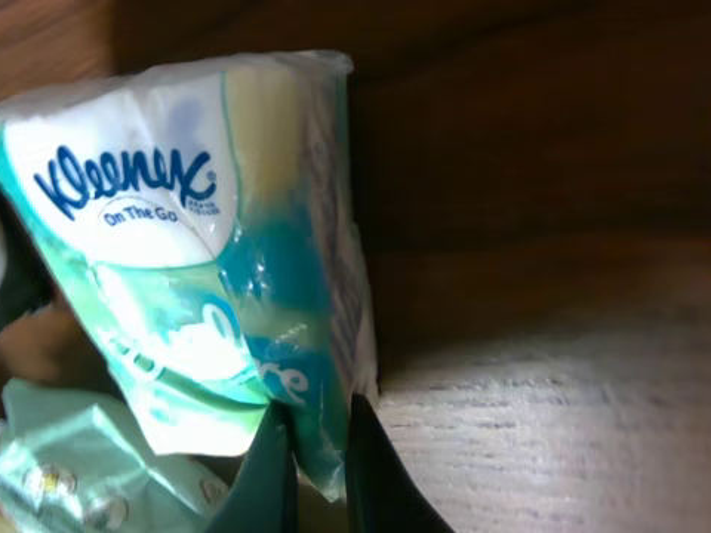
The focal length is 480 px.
the small green-and-white Kleenex tissue pack near 208,267 distance from viewpoint (inches) ... 3
lens-to-surface at 369,145 distance (inches) ... 3
the surface at 465,268 depth (inches) ... 3
